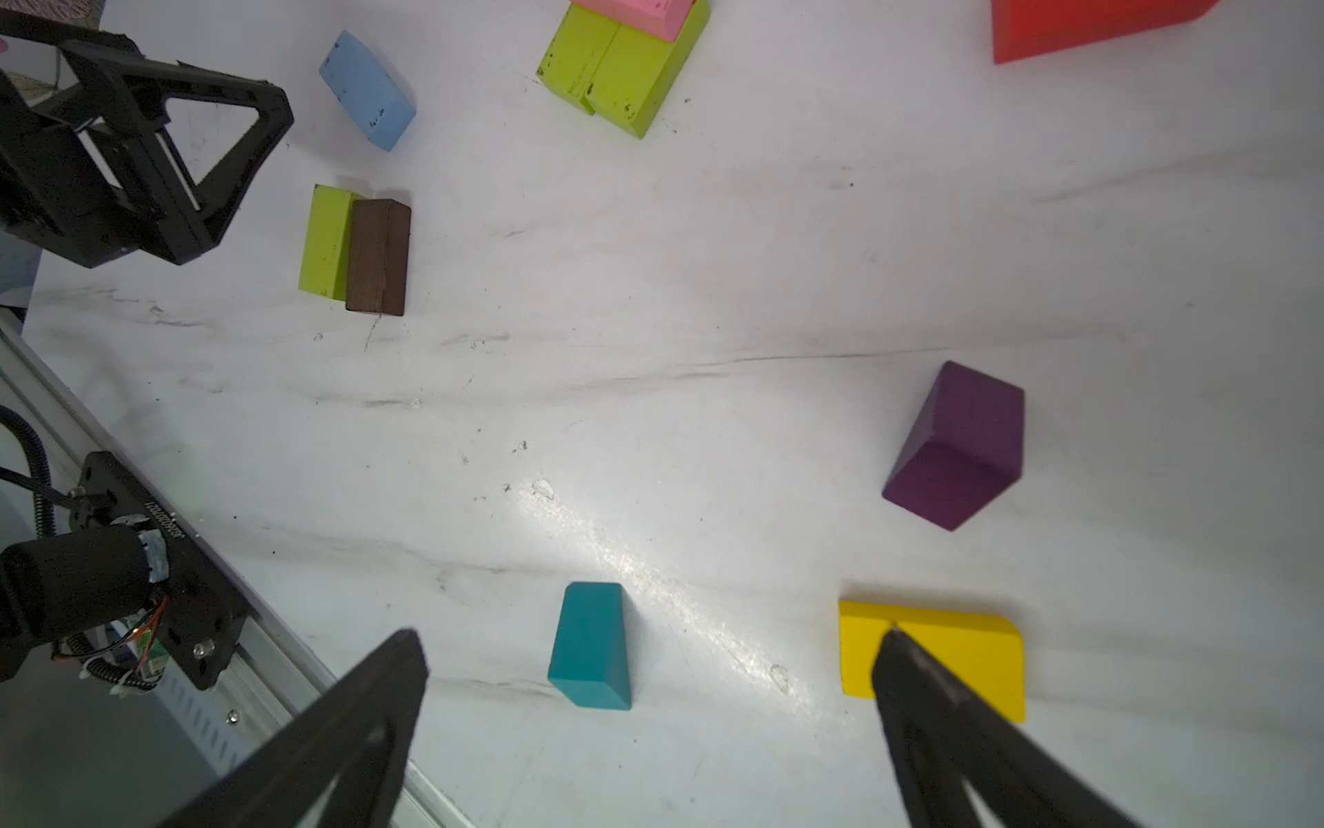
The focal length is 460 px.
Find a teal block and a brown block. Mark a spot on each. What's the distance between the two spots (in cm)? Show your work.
Teal block: pixel (590, 662), depth ≈ 20.8 cm
Brown block: pixel (379, 217), depth ≈ 26.0 cm
Gap in the image plane ≈ 24.0 cm
Depth gap = 26.0 - 20.8 = 5.2 cm
Straight-line distance = √(gap in the image plane² + depth gap²) = √(24.0² + 5.2²) = 24.6 cm
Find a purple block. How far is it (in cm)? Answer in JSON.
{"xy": [963, 455], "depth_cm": 15.8}
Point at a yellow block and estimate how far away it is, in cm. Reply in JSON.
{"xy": [976, 645], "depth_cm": 16.8}
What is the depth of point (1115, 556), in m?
0.168
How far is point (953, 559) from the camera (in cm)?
18.4
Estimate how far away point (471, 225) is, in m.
0.259
